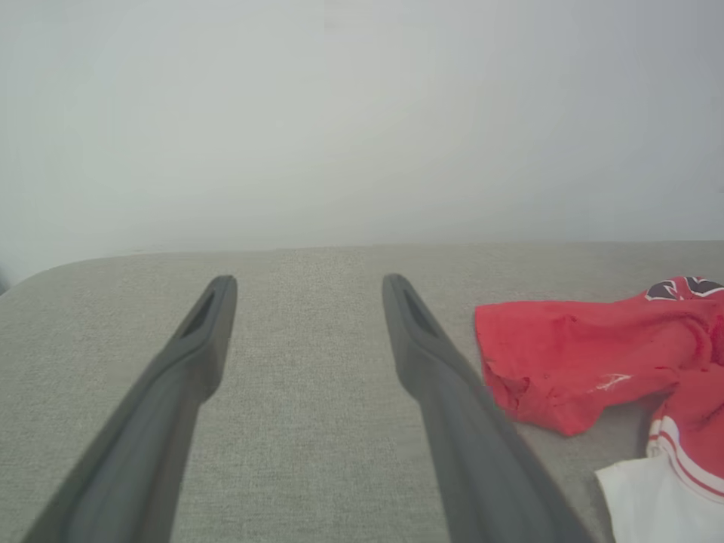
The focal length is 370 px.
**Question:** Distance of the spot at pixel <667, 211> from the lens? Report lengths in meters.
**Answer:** 0.718 meters.

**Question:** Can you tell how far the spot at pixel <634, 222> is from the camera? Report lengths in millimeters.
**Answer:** 721 millimeters.

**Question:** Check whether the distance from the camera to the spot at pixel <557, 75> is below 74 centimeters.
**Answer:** Yes.

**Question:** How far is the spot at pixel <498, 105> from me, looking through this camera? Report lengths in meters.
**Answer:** 0.580 meters.

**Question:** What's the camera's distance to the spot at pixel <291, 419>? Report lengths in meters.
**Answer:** 0.235 meters.

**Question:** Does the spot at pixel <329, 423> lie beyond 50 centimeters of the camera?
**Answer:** No.

